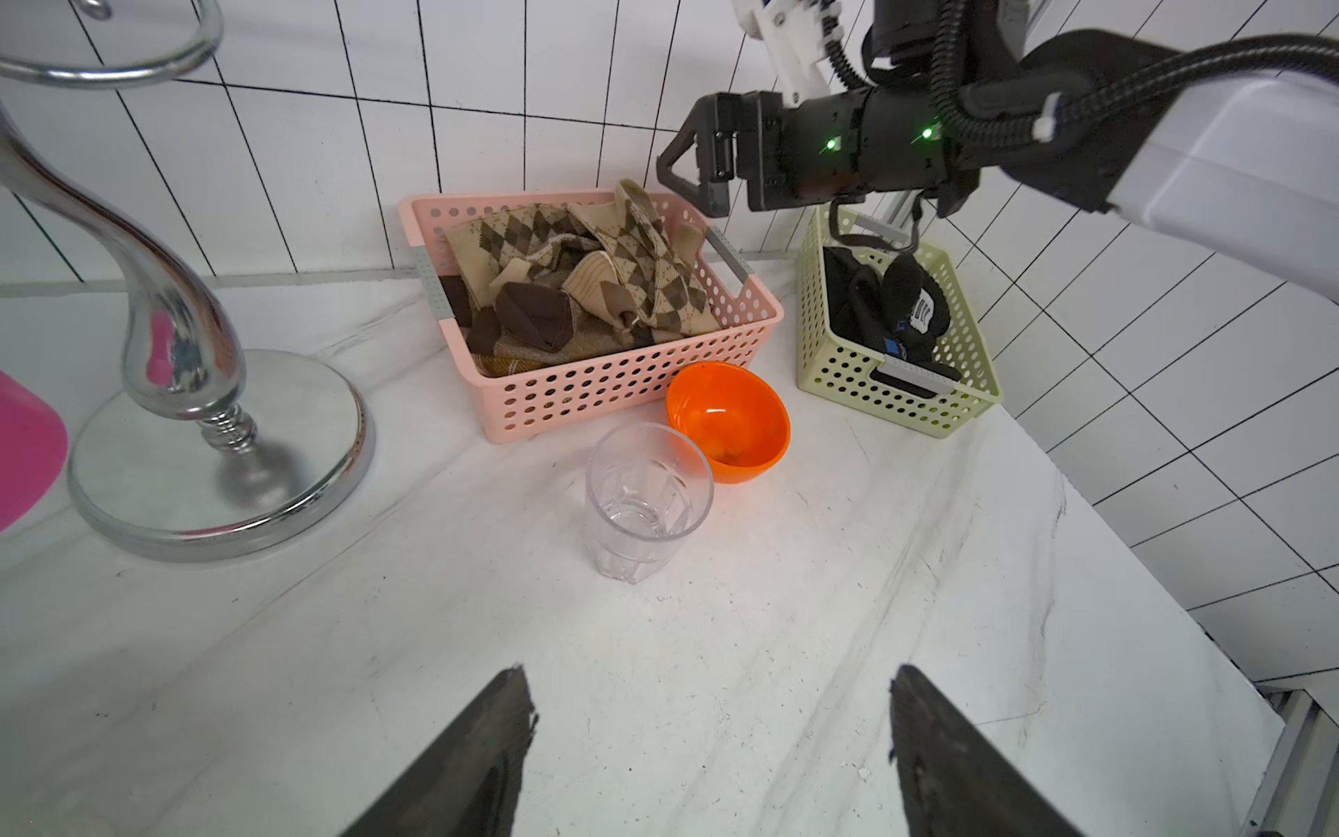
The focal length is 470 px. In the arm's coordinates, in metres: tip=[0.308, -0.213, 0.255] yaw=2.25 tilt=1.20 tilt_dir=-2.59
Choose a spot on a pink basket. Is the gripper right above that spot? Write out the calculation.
Pink basket: pixel (532, 402)
Spot straight below the gripper: (565, 790)
Error right in the image ≈ -0.067 m
Error up in the image ≈ 0.220 m
Image right, in the arm's axes = (cos(yaw), sin(yaw)) = (cos(2.25), sin(2.25)) = (-0.628, 0.778)
Image up, in the arm's axes = (-sin(yaw), cos(yaw)) = (-0.778, -0.628)
Move = error right · image right + error up · image up = -0.067 · (-0.628, 0.778) + 0.220 · (-0.778, -0.628) = (-0.129, -0.190) m
Goal = tip + move = (0.308, -0.213) + (-0.129, -0.190) = (0.179, -0.403) m
Length of the move = √((-0.129)² + (-0.190)²) = 0.230 m
Lined up (within 0.02 m)? 0.230 ≥ 0.02, so no
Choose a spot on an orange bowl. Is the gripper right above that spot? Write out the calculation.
Orange bowl: pixel (722, 405)
Spot straight below the gripper: (565, 790)
Error right in the image ≈ 0.097 m
Error up in the image ≈ 0.273 m
Image right, in the arm's axes = (cos(yaw), sin(yaw)) = (cos(2.25), sin(2.25)) = (-0.628, 0.778)
Image up, in the arm's axes = (-sin(yaw), cos(yaw)) = (-0.778, -0.628)
Move = error right · image right + error up · image up = 0.097 · (-0.628, 0.778) + 0.273 · (-0.778, -0.628) = (-0.273, -0.096) m
Goal = tip + move = (0.308, -0.213) + (-0.273, -0.096) = (0.035, -0.309) m
Length of the move = √((-0.273)² + (-0.096)²) = 0.289 m
Lined up (within 0.02 m)? 0.289 ≥ 0.02, so no
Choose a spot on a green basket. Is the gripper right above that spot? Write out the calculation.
Green basket: pixel (834, 364)
Spot straight below the gripper: (565, 790)
Error right in the image ≈ 0.214 m
Error up in the image ≈ 0.336 m
Image right, in the arm's axes = (cos(yaw), sin(yaw)) = (cos(2.25), sin(2.25)) = (-0.628, 0.778)
Image up, in the arm's axes = (-sin(yaw), cos(yaw)) = (-0.778, -0.628)
Move = error right · image right + error up · image up = 0.214 · (-0.628, 0.778) + 0.336 · (-0.778, -0.628) = (-0.396, -0.045) m
Goal = tip + move = (0.308, -0.213) + (-0.396, -0.045) = (-0.088, -0.258) m
Length of the move = √((-0.396)² + (-0.045)²) = 0.399 m
Lined up (within 0.02 m)? 0.399 ≥ 0.02, so no
